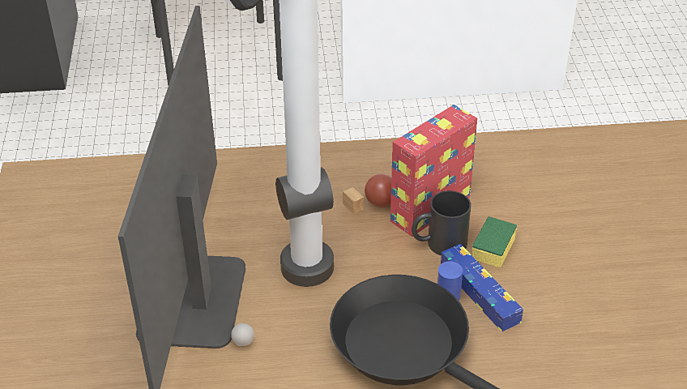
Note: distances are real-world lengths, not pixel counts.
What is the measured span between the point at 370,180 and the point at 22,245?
0.685 metres

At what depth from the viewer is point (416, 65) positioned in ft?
11.691

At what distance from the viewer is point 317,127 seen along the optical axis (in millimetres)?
1765

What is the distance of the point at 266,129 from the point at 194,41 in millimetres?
1698

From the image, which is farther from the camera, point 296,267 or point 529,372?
point 296,267

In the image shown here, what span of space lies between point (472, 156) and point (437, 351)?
0.423 m

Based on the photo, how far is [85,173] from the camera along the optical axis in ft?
7.275

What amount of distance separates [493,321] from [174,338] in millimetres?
563

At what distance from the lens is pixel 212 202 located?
7.050 feet

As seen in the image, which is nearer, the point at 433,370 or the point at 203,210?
the point at 433,370

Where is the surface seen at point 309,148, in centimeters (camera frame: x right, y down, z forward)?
(-5.6, -7.6, 177.7)

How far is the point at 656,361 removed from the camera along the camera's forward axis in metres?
1.837

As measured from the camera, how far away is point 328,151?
7.432 feet

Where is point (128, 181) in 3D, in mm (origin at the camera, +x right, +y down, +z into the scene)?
(-442, -26, 2197)

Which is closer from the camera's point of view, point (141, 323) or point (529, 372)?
point (141, 323)

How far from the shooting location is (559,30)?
352.3 cm

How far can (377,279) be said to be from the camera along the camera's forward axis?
1927 mm

